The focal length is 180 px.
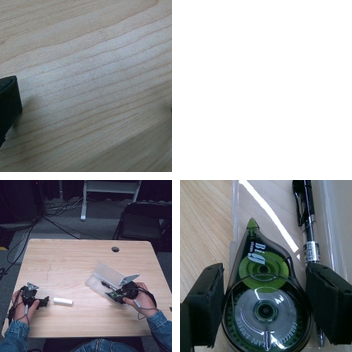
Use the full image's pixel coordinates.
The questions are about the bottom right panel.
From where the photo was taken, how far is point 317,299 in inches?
3.43

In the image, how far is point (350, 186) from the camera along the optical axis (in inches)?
6.65

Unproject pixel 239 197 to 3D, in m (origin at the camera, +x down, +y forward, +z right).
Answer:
(-0.061, 0.157, -0.024)

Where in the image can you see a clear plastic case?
(240, 214)

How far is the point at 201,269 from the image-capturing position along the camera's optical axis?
0.138 metres

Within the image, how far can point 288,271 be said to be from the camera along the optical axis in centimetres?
9.6

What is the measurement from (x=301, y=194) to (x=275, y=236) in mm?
42

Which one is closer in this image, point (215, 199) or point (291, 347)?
point (291, 347)

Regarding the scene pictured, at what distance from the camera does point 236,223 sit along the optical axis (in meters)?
0.150

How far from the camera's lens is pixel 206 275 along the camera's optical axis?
0.267ft

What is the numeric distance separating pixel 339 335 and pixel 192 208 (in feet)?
0.473

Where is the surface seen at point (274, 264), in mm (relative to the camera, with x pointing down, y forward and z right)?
(-1, 96, 4)

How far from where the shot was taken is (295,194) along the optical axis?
0.156m

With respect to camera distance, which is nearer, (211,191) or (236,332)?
(236,332)

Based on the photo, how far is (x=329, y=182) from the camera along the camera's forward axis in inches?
6.63

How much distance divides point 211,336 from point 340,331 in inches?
2.01

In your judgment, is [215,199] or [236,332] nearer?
[236,332]

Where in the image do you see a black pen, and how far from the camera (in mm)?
(307,217), 146 mm
